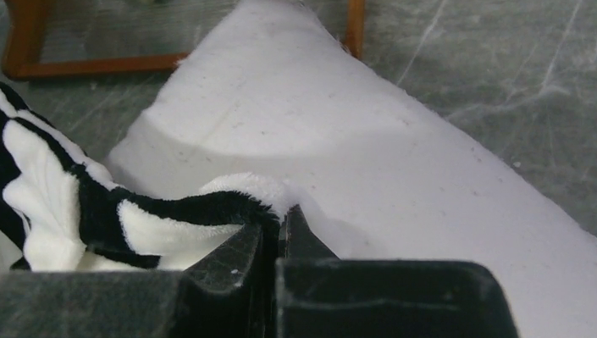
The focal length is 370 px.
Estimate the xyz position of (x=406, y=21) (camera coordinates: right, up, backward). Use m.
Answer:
(0.112, 0.153, -0.379)

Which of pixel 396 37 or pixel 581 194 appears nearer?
pixel 581 194

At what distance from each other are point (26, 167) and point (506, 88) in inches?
15.07

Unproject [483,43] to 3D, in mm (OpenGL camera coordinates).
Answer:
(178, 121, -352)

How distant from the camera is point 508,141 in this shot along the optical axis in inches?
12.94

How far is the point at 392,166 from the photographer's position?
0.186m

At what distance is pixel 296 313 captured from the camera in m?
0.033

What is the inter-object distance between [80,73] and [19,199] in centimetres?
32.2

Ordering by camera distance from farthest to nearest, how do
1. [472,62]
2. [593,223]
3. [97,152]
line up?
[97,152] > [472,62] > [593,223]

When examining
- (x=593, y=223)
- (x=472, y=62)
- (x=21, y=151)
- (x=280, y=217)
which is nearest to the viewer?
(x=280, y=217)

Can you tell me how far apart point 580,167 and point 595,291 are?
0.184 meters

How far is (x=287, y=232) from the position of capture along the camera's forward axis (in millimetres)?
108

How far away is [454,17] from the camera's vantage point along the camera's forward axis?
0.365 meters

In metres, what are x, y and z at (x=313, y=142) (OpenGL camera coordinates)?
(0.008, 0.014, -0.194)

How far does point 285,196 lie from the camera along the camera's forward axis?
0.429 feet

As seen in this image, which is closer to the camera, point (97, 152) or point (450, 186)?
point (450, 186)

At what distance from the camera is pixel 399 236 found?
0.175 meters

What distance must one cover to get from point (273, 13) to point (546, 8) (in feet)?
0.863

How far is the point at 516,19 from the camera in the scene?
34.7cm

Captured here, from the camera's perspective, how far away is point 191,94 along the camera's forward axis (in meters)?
0.250

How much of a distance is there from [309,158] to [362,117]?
0.122ft

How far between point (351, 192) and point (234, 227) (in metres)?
0.070

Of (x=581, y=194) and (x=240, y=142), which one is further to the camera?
(x=581, y=194)
